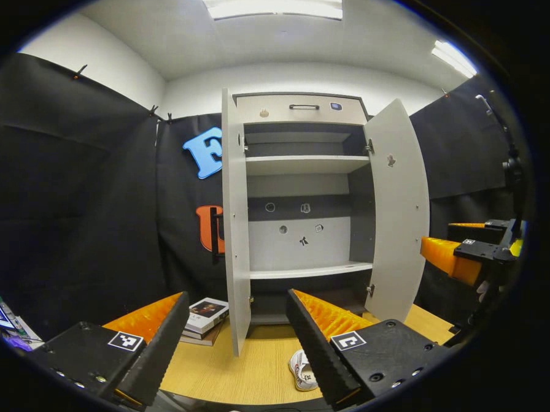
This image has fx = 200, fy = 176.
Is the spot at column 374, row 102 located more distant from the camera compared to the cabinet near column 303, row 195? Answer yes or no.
Yes.

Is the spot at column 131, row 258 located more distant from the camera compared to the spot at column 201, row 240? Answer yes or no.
No.

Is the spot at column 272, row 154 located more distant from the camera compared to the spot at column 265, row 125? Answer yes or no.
Yes.

